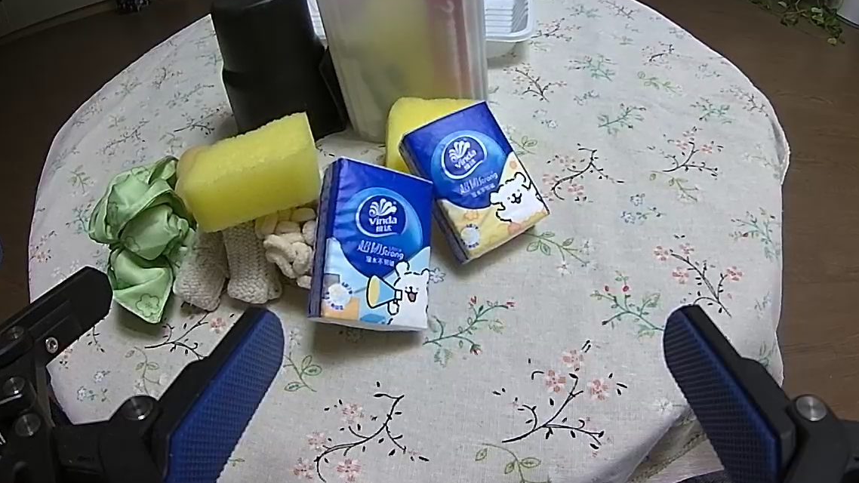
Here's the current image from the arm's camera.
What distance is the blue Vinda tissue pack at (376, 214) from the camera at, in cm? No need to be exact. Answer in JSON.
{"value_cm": 20}
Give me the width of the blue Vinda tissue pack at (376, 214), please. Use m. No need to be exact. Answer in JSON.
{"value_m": 0.05}
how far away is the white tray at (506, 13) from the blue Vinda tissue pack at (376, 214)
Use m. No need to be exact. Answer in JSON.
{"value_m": 0.34}
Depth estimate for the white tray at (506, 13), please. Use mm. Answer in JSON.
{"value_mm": 470}
